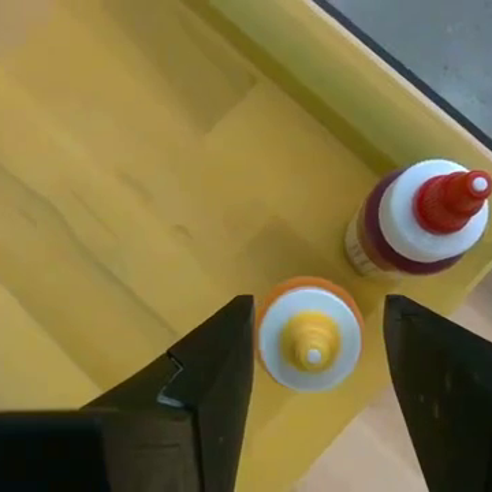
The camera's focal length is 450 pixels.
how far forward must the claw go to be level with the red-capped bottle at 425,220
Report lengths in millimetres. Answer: 19
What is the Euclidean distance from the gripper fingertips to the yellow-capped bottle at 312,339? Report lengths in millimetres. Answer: 9
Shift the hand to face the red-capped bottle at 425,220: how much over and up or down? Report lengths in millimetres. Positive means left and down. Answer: [-28, -19]
